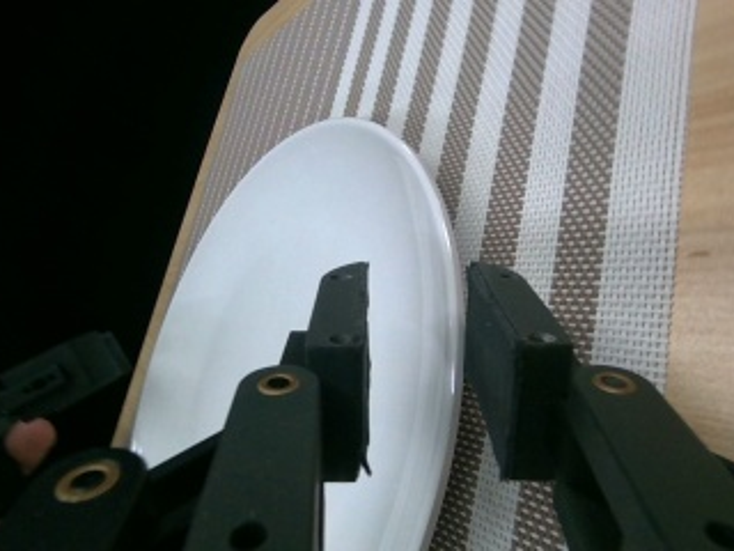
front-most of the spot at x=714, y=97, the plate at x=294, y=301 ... the spot at x=714, y=97
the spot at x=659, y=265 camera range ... 97 mm
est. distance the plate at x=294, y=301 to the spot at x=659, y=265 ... 136 mm
